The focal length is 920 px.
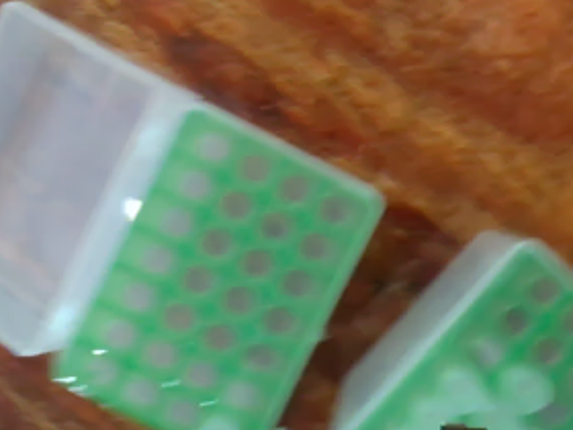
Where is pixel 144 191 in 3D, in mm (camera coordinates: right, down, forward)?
(-56, -9, 371)

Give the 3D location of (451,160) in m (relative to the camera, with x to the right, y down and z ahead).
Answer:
(0.088, -0.029, 0.490)

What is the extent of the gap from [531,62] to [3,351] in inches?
12.69

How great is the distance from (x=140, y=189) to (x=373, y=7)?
0.184 m

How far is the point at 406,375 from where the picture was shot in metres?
0.369

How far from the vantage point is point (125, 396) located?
0.382 metres

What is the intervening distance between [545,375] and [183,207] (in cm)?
15.8

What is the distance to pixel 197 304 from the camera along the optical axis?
14.62 inches

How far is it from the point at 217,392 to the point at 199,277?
46mm

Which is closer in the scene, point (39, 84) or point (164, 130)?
point (164, 130)

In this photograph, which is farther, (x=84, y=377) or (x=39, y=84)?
(x=39, y=84)

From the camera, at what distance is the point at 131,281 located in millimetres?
373

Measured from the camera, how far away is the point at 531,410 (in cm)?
35.9

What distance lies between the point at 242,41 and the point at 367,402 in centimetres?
21.0

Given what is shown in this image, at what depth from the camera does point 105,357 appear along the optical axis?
0.382 metres

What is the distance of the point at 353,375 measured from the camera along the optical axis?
1.587 ft

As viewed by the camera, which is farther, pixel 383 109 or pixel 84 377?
pixel 383 109

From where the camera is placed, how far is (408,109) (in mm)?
490

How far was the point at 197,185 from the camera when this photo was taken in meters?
0.371

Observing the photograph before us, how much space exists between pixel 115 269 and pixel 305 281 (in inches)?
2.95

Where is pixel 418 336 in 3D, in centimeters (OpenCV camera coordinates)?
(5.6, 5.2, 39.3)
